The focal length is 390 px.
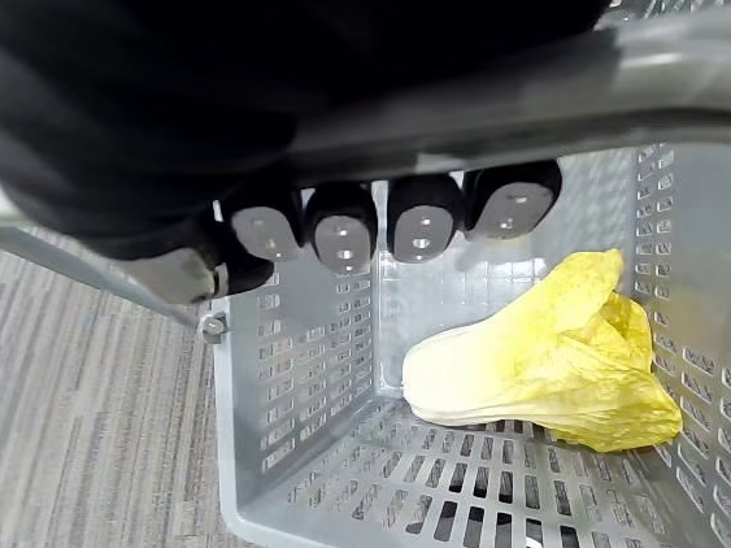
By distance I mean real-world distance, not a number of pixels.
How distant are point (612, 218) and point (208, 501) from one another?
0.679m

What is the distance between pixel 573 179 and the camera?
0.315 metres

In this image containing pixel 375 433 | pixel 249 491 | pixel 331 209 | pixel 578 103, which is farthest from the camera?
pixel 375 433

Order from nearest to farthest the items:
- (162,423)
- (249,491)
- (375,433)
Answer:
1. (249,491)
2. (375,433)
3. (162,423)

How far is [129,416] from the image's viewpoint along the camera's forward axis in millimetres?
738

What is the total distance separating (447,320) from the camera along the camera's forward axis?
0.359 metres

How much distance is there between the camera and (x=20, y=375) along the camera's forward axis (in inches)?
34.33

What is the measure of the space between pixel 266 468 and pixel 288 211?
20.8cm

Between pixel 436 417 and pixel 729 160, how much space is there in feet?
0.752

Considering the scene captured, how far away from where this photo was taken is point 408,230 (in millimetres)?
87

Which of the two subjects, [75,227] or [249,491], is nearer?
[75,227]

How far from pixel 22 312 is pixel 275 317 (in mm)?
1106

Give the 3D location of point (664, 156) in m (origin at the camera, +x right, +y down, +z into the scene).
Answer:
(0.185, -0.073, 0.256)

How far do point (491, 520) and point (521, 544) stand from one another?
0.021 m

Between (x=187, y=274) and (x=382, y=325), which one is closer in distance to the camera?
(x=187, y=274)

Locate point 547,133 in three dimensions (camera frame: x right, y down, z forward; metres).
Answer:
(0.027, -0.021, 0.060)

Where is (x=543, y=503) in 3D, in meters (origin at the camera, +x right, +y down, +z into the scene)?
(0.098, 0.127, 0.224)

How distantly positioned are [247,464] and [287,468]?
1.56 inches

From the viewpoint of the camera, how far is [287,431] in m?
0.251

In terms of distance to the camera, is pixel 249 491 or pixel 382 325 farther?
pixel 382 325

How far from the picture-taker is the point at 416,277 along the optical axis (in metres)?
0.370

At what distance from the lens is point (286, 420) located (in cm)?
25.0

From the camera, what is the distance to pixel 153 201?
5.9 centimetres
